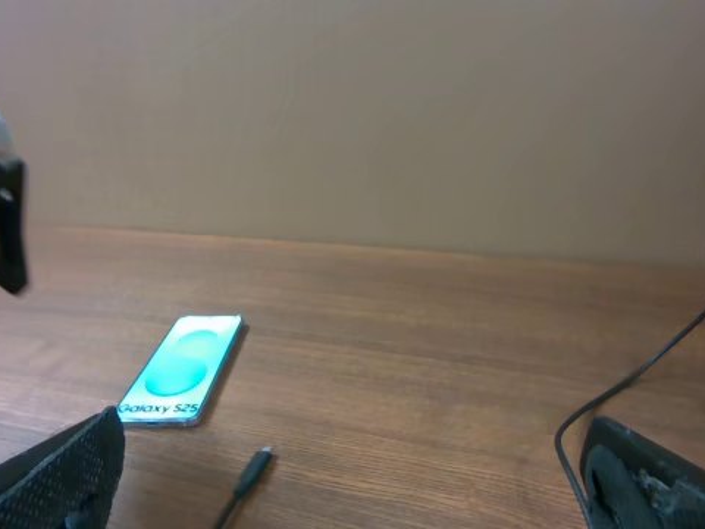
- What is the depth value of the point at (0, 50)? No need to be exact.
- Relative to the camera, the point at (0, 50) sits at a depth of 0.65 m.
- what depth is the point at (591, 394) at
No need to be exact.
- From where the picture was taken, the point at (591, 394) is about 0.37 m away.
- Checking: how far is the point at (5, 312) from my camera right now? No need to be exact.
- The depth of the point at (5, 312) is 0.52 m.
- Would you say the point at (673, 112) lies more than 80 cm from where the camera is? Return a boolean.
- false
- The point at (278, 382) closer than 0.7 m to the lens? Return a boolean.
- true
